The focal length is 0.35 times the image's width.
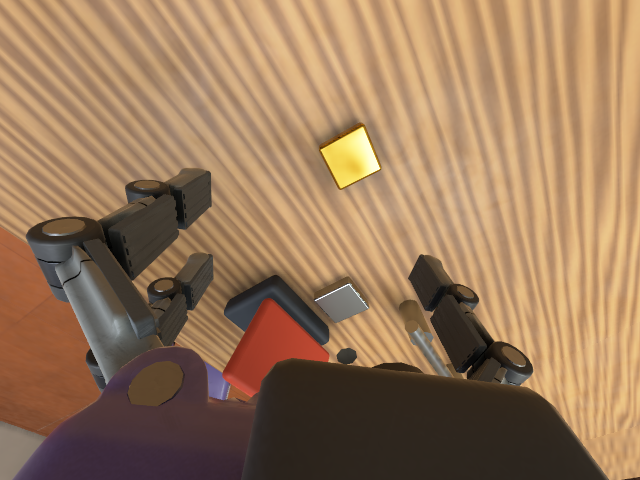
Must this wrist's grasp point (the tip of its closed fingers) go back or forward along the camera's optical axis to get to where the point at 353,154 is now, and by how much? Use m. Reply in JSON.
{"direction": "forward", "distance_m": 0.070}

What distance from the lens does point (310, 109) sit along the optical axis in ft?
0.725

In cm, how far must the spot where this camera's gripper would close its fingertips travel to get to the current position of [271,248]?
15.6

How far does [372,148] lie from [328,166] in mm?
43

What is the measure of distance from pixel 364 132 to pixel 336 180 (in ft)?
0.160

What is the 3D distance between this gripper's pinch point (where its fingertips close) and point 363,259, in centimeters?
16.4

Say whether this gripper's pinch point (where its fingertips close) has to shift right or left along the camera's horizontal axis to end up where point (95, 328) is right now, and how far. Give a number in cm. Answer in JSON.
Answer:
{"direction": "left", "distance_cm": 4.5}

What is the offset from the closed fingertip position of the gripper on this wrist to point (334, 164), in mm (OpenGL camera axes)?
(15, 76, -75)

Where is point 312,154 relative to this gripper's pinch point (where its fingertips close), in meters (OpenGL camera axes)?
(-0.006, 0.090, -0.087)

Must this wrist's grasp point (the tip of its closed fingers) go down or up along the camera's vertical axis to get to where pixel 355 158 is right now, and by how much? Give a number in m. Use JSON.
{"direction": "up", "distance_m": 0.081}

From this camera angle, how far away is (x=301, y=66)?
0.671 ft

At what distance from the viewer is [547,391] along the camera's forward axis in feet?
1.532

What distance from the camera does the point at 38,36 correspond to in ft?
0.638

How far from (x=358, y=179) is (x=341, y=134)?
44mm

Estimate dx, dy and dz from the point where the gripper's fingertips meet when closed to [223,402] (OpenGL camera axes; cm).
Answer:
(-1.5, -2.3, 11.1)

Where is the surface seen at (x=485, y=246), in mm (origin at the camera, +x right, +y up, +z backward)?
(201, -8, -297)

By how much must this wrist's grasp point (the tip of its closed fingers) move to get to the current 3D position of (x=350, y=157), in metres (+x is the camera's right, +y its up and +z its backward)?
(0.030, 0.082, -0.071)

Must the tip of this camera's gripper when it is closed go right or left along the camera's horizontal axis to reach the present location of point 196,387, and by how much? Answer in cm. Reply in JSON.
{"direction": "left", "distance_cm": 1.9}

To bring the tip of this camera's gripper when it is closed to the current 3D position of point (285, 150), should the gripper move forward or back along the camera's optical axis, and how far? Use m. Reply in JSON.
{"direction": "forward", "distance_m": 0.085}

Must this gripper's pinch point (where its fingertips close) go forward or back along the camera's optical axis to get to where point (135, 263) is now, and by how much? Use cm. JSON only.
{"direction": "back", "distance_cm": 7.3}
